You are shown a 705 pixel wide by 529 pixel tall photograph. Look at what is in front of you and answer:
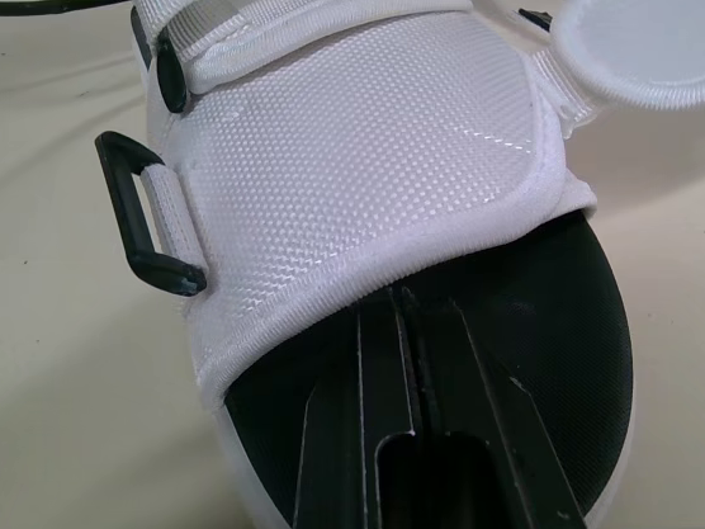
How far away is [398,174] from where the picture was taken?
86 mm

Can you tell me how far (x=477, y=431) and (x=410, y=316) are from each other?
1.01 inches

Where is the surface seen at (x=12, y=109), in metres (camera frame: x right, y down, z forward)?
(-0.137, -0.062, 0.199)

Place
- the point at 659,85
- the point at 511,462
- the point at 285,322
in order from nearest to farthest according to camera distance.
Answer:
the point at 511,462, the point at 285,322, the point at 659,85

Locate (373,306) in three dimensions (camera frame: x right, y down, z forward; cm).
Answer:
(0.4, 0.7, 8.3)

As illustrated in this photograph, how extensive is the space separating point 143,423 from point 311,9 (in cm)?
9.6

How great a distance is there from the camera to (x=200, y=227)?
9.6 centimetres

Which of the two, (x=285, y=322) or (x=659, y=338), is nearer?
(x=285, y=322)

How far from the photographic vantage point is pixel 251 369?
0.095 meters

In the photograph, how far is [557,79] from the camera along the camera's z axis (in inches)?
4.27

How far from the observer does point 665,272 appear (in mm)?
125

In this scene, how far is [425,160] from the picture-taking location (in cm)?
8.7

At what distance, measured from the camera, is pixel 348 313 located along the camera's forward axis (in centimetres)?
9.2

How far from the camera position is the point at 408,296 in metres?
0.088

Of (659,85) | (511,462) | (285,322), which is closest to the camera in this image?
(511,462)

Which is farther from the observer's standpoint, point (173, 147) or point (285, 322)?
point (173, 147)

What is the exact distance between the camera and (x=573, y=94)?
108 mm

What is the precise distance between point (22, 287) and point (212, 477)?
0.083 meters

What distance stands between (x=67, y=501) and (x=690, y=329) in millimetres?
141

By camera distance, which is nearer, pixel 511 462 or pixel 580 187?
pixel 511 462

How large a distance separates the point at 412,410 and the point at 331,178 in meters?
0.044

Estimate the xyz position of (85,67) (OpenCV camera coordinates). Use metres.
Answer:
(-0.119, -0.087, 0.221)
